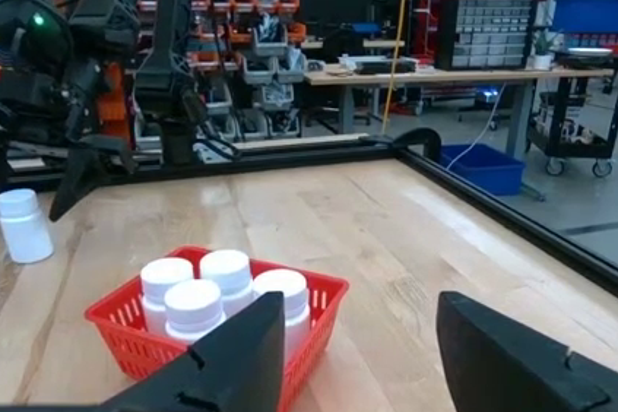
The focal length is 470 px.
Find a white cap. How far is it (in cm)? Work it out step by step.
Pixel: (170, 271)
Endpoints: (144, 292), (184, 259)
Size in pixels = sqrt((184 - 144)^2 + (292 - 259)^2) = 52 px
True size ≈ 3.7 cm
Distance from the camera = focal length * true size / size in pixels = 470 * 3.7 / 52 = 33.4 cm
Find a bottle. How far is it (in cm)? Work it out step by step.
Pixel: (24, 225)
Endpoints: (12, 191), (34, 260)
Size in pixels = sqrt((34 - 12)^2 + (260 - 191)^2) = 72 px
True size ≈ 7.3 cm
Distance from the camera = focal length * true size / size in pixels = 470 * 7.3 / 72 = 47.7 cm
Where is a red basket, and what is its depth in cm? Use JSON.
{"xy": [143, 351], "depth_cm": 30.2}
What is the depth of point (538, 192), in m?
2.90
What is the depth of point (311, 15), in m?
3.47
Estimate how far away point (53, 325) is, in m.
0.39
